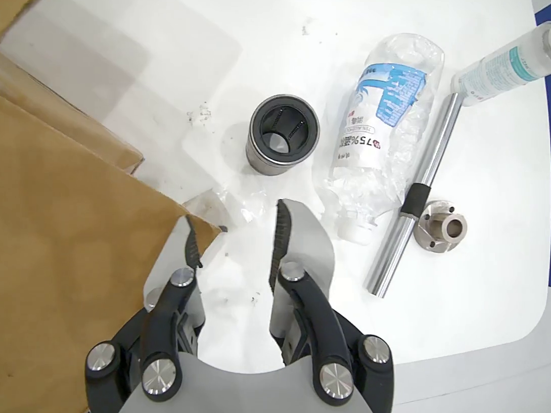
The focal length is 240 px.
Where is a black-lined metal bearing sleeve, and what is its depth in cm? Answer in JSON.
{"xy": [282, 133], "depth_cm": 23.1}
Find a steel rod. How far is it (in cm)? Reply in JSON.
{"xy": [414, 192], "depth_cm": 24.6}
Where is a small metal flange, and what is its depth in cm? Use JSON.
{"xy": [440, 229], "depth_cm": 24.1}
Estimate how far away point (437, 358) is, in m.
0.272
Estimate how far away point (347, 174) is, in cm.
21.3
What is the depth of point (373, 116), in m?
0.198
